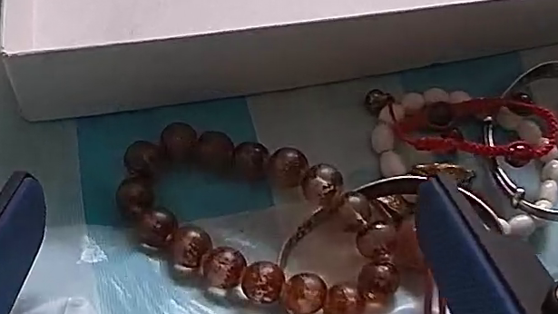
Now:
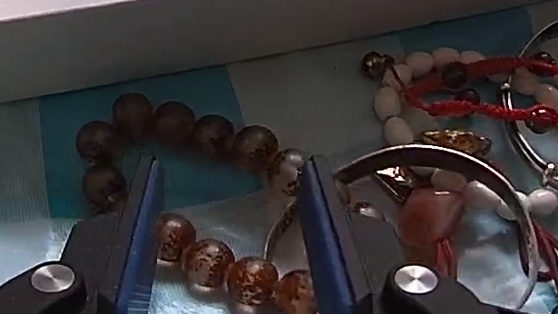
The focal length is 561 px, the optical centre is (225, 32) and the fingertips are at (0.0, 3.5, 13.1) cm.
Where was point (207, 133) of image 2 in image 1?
[243, 156]
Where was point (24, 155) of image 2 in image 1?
[63, 168]
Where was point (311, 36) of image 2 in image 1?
[323, 74]
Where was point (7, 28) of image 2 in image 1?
[54, 57]
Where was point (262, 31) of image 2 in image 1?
[279, 69]
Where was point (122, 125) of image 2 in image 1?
[167, 148]
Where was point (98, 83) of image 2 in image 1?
[129, 108]
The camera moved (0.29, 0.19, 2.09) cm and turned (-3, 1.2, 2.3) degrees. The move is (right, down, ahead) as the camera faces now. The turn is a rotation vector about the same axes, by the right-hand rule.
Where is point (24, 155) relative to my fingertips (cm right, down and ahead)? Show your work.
Match in image 1: (63, 168)
Lens distortion: too large to triangulate
Estimated depth: about 14.2 cm
Right of the camera: about -5.4 cm
Down from the camera: about 3.3 cm
From the fingertips = (right, down, depth) - fingertips = (-5.4, 3.3, 14.2) - (0.0, 3.5, 13.1) = (-5.4, -0.2, 1.1) cm
Between the fingers? no
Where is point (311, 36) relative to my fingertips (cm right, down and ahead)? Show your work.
Match in image 1: (323, 74)
Lens distortion: small
With the camera's turn undone = (323, 74) rotated by (3, -1.2, -2.3) degrees = (312, 41)
Disparity in y = 41 - 36 = 5 px, too small to triangulate
Estimated depth: about 16.1 cm
Right of the camera = (x - centre x) * depth / focal length = (311 - 225) * 16.1 / 561 = 2.5 cm
Down from the camera = (y - centre y) * depth / focal length = (36 - 32) * 16.1 / 561 = 0.1 cm
From the fingertips = (right, down, depth) - fingertips = (2.5, 0.1, 16.1) - (0.0, 3.5, 13.1) = (2.5, -3.4, 3.0) cm
Between the fingers? no
